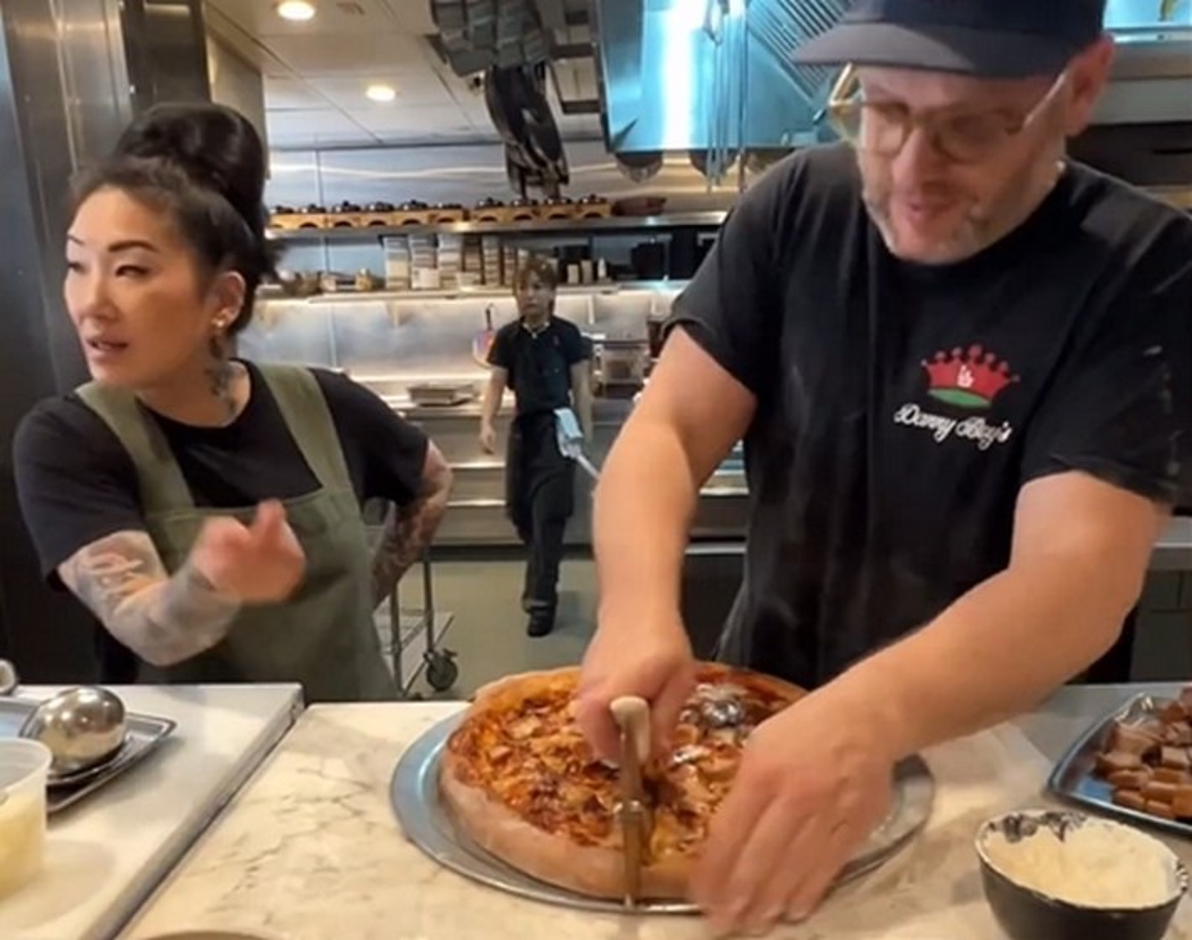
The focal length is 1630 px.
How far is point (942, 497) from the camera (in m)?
1.392
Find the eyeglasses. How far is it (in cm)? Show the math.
Location: (939, 130)
Edge pixels: (828, 116), (1036, 120)
Size in the image = √((1036 − 828)² + (120 − 116)²) = 208 px
Physical size ≈ 16.1 cm
Distance = focal length × physical size ÷ size in the image = 1630 × 16.1 ÷ 208 = 126.2 cm
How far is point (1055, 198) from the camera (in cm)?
137.1
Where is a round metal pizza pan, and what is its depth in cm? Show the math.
Location: (511, 880)
Edge pixels: (400, 819), (919, 830)
Size in the image = √((919 − 400)² + (830 − 819)²) = 519 px
Physical size ≈ 38.4 cm
Distance = focal length × physical size ÷ size in the image = 1630 × 38.4 ÷ 519 = 120.6 cm
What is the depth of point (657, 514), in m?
1.346
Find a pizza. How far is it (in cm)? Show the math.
Location: (580, 794)
Edge pixels: (445, 801), (805, 694)
Size in the image = √((805 − 445)² + (801 − 694)²) = 376 px
Physical size ≈ 28.2 cm
Distance = focal length × physical size ÷ size in the image = 1630 × 28.2 ÷ 376 = 122.2 cm
